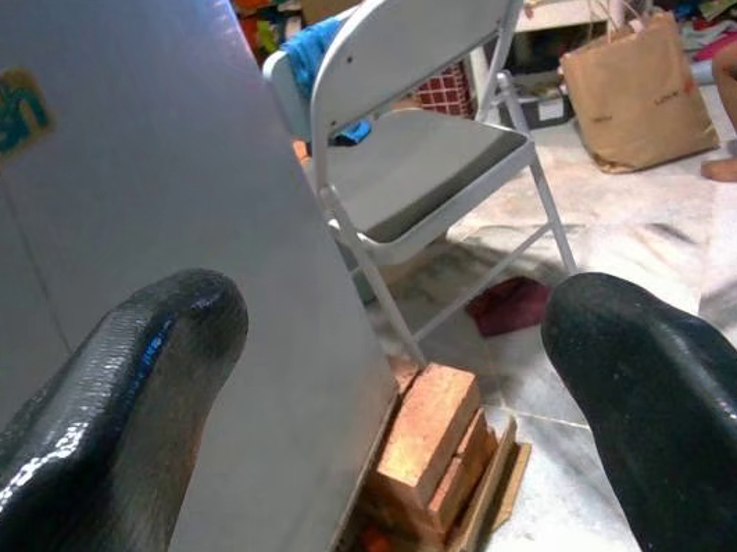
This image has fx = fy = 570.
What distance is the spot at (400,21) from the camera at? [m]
0.699 m
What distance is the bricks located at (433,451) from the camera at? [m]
0.767 m
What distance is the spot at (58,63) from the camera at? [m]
0.384 m
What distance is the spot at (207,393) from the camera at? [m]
0.092 m
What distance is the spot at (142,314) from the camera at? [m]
0.075 m
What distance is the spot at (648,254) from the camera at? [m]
1.152 m
